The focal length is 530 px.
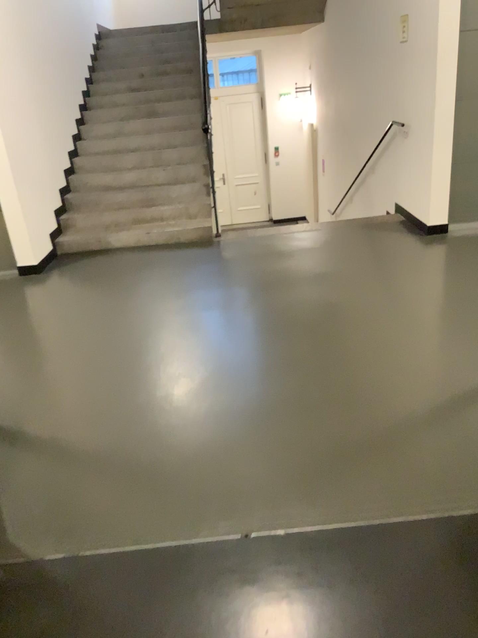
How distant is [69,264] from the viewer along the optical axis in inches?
194

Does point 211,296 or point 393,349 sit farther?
point 211,296

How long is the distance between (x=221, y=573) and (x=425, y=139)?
415cm

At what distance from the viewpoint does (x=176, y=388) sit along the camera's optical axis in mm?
2787

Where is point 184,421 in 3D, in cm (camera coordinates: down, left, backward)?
(51, 25, -251)

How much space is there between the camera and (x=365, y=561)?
5.55 ft

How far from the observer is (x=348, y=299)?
3615 mm

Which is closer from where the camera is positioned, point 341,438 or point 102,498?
point 102,498

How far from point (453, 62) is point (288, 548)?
3.99 m

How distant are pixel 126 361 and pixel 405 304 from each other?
1798 millimetres

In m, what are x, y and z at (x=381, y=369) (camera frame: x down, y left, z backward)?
(0.29, -0.74, -2.76)

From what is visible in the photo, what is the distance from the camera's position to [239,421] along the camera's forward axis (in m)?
2.47

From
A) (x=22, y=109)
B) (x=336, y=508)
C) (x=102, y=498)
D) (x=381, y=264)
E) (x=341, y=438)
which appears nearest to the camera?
(x=336, y=508)

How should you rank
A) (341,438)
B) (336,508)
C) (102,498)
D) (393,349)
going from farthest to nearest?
(393,349) → (341,438) → (102,498) → (336,508)

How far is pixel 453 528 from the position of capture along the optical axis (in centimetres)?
178

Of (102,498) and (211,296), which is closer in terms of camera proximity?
(102,498)

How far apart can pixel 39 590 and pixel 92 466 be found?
61cm

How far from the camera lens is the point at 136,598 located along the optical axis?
164 cm

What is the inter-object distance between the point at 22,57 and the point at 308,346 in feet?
11.7

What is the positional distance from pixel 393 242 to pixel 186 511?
3402mm

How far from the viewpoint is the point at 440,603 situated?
152 cm

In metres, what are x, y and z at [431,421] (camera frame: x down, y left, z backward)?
(0.48, -0.85, -2.33)

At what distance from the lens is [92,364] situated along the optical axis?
310 cm
